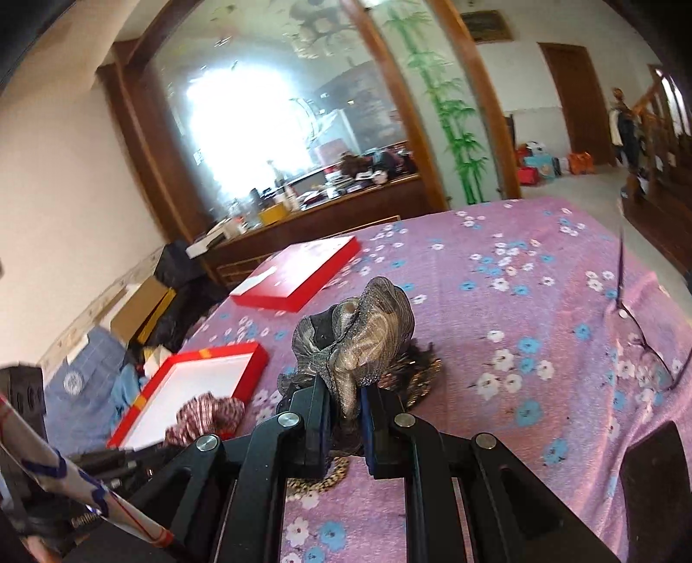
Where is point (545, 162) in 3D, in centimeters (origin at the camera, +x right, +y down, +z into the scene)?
(287.5, -191.9, 254.0)

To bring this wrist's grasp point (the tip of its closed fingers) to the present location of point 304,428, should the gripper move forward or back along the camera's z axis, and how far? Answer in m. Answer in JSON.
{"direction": "back", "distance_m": 0.054}

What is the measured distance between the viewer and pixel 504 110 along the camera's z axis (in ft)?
8.292

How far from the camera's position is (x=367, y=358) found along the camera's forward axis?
0.100 m

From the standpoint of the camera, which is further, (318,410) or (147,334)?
(147,334)

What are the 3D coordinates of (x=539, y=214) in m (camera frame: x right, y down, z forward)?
(0.412, -0.176, 0.418)

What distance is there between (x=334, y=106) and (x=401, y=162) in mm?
401

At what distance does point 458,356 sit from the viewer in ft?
0.837

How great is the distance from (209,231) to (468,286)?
1.257m

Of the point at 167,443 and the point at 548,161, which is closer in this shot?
the point at 167,443

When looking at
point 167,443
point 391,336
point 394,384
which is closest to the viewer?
point 391,336

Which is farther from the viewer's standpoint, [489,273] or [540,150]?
[540,150]

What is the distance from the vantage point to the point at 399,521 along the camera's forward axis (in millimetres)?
141

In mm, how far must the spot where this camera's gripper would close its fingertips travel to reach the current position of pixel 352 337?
34

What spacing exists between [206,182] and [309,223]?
823 millimetres

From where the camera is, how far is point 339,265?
55.4 centimetres

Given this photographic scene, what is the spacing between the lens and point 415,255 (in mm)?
477

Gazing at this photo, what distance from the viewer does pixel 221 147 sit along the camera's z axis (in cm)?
110.4

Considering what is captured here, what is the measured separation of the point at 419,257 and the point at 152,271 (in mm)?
1737

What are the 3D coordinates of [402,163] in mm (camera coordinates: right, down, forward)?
(187, -419, 729)

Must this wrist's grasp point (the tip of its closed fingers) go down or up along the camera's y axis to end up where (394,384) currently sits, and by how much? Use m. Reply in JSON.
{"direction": "down", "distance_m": 0.033}

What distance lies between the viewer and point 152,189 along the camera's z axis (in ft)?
3.959

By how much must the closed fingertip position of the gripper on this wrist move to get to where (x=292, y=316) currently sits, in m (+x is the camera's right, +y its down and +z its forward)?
(-0.089, -0.005, 0.336)

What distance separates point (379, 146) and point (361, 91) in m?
0.235

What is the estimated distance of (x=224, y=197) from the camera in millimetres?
1245

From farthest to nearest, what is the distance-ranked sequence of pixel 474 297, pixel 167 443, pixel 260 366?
pixel 260 366 → pixel 474 297 → pixel 167 443

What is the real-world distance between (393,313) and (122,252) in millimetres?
1871
